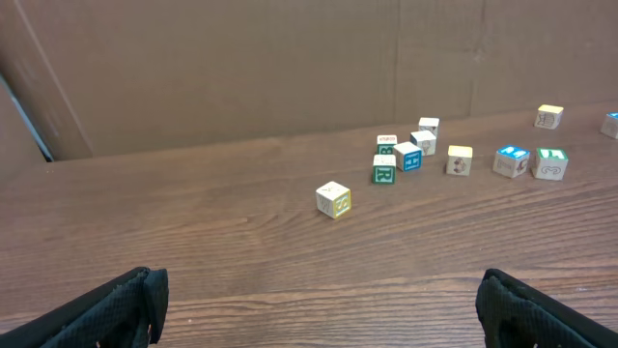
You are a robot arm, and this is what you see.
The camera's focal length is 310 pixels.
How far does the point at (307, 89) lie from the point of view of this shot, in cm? about 59.8cm
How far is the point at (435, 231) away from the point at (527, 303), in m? about 0.292m
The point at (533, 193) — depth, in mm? about 388mm
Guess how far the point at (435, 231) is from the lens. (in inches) about 13.7in
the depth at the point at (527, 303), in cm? about 7.2cm
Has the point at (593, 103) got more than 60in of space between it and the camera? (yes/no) no
